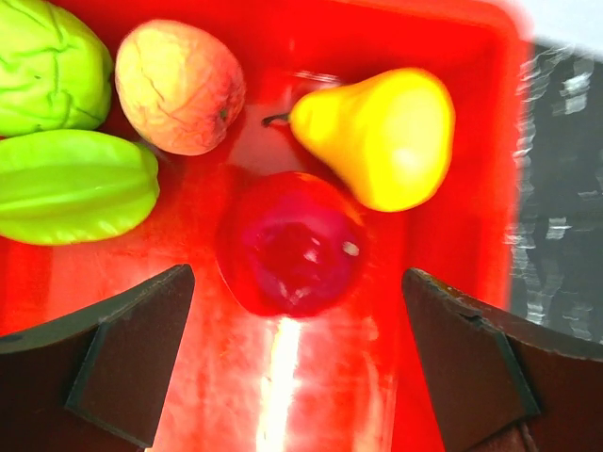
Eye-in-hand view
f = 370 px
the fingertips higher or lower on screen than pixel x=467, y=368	higher
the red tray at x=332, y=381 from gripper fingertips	12.4 cm
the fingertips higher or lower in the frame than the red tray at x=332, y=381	higher
